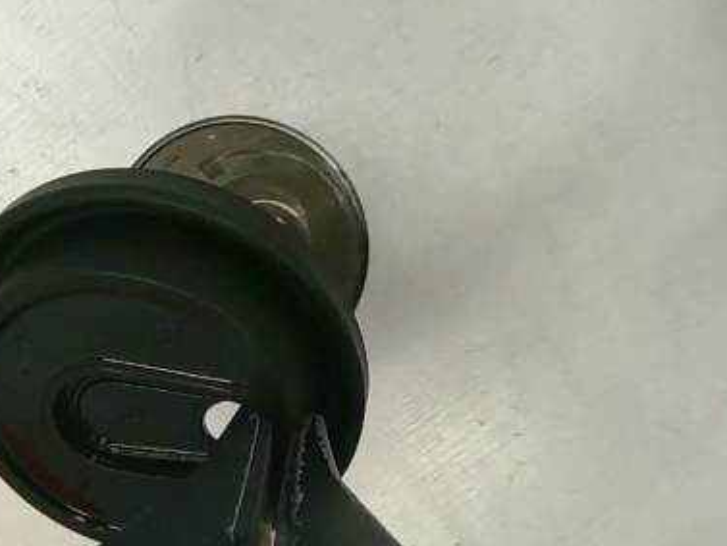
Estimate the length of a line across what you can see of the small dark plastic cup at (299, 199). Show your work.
Physical size ~ 7.2 cm
Edge pixels: (181, 127), (367, 241)
Size in the image = sqrt((367 - 181)**2 + (241 - 127)**2) = 218 px
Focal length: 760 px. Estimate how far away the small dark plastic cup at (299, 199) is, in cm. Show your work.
Depth = focal length * physical size / size in the image = 760 * 7.2 / 218 = 25.1 cm
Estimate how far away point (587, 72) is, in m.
0.328
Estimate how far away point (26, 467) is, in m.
0.157
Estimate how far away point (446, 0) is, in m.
0.327
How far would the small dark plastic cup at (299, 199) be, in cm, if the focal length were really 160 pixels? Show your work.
Depth = focal length * physical size / size in the image = 160 * 7.2 / 218 = 5.3 cm
